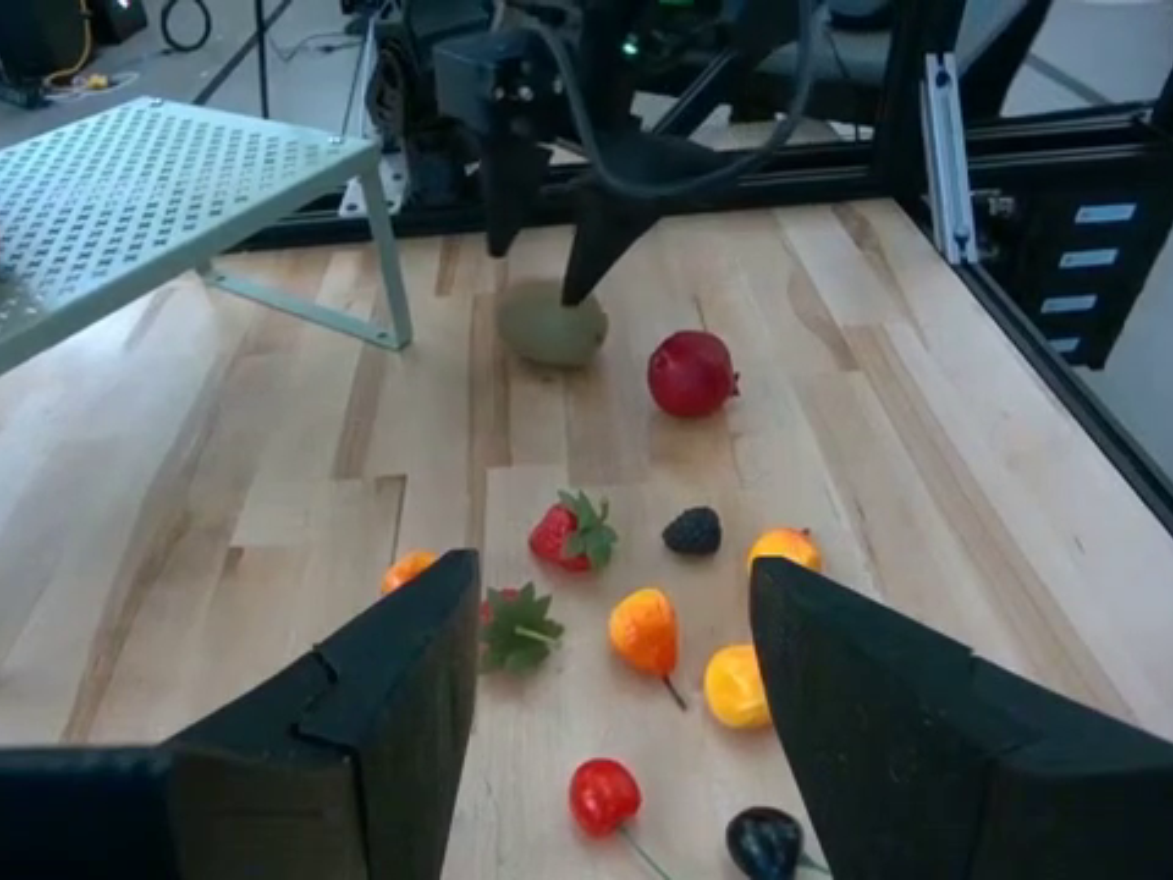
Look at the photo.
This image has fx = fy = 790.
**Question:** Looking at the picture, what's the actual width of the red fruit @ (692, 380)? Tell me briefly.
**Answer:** The red fruit @ (692, 380) is approximately 0.046 m in width.

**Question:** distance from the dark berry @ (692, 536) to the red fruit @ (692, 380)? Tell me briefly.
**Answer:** distance from the dark berry @ (692, 536) to the red fruit @ (692, 380) is roughly 0.098 m

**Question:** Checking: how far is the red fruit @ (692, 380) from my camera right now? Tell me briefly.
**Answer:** From the lens, the red fruit @ (692, 380) is about 0.424 m away.

